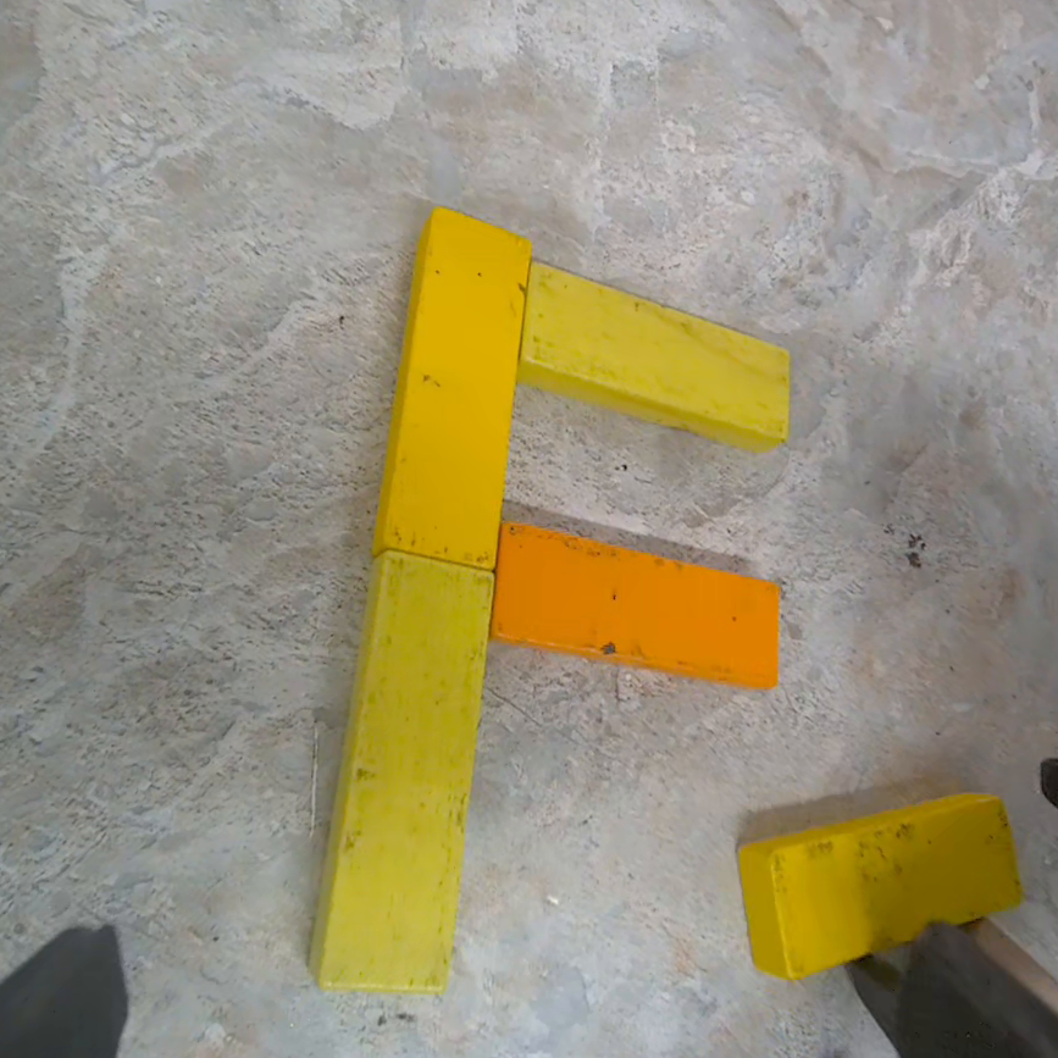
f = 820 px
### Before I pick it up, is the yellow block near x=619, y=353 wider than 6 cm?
No.

